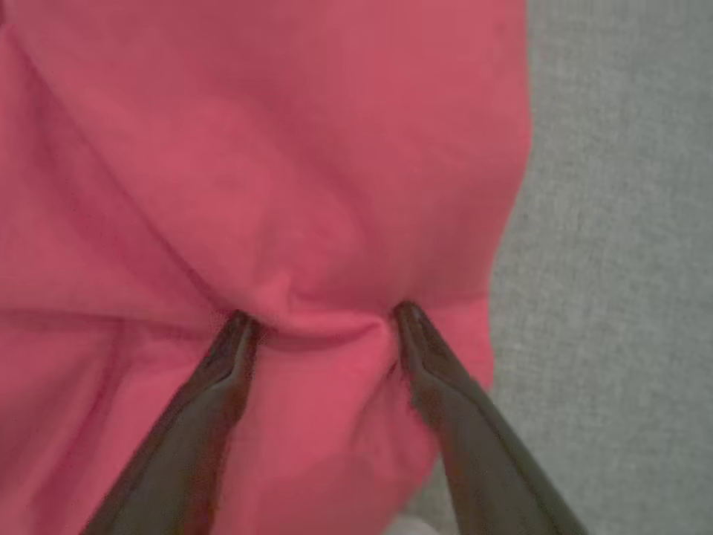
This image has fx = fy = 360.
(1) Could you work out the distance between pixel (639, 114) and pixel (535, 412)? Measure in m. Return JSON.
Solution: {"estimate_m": 0.089}
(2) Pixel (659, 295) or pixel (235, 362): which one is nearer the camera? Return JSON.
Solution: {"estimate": "pixel (235, 362)"}
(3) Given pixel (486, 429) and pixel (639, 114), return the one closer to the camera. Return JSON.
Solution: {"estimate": "pixel (486, 429)"}
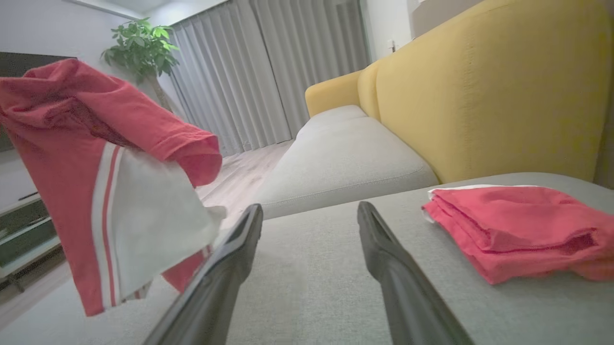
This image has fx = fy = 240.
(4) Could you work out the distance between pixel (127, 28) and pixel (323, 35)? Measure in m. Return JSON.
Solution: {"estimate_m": 2.449}
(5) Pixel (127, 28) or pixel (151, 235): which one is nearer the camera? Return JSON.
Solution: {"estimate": "pixel (151, 235)"}
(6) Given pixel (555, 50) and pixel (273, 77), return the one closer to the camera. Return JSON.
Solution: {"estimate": "pixel (555, 50)"}
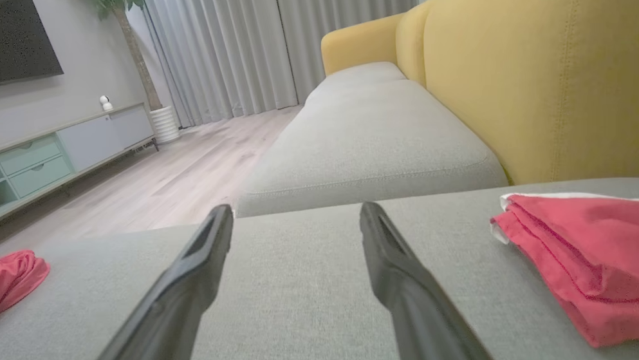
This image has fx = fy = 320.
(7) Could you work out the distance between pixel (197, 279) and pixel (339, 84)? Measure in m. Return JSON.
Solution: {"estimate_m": 1.897}
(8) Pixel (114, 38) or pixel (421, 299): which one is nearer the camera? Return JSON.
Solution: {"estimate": "pixel (421, 299)"}
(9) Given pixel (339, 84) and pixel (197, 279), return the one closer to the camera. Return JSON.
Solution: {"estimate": "pixel (197, 279)"}
